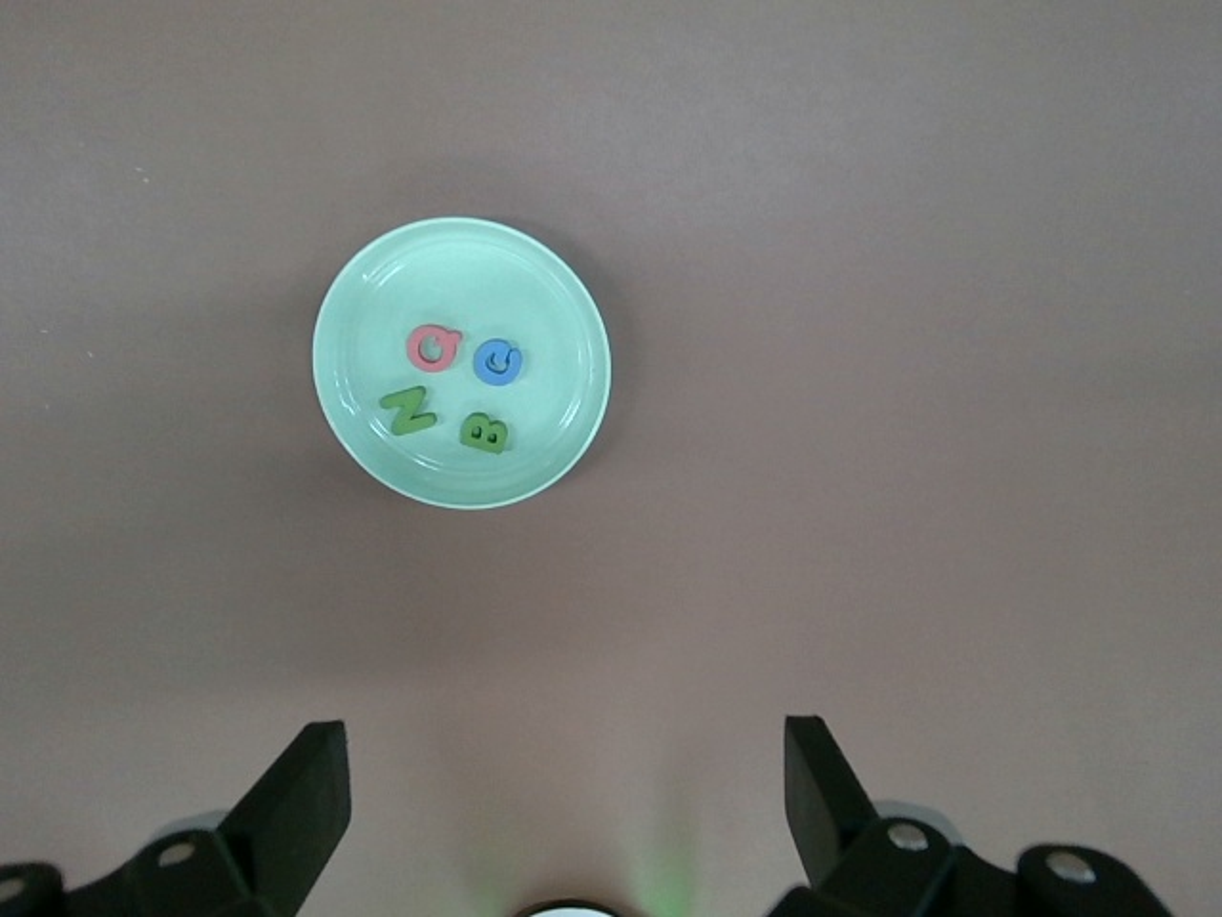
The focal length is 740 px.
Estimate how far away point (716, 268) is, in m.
0.50
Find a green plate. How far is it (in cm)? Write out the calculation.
Position in the image: (464, 354)
Endpoints: (314, 362), (610, 362)
Size in pixels = 610 - 314 = 296 px
Real size ~ 19.6 cm
Distance = focal length * real size / size in pixels = 740 * 19.6 / 296 = 49.0 cm
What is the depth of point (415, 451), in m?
0.53
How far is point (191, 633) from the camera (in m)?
0.58
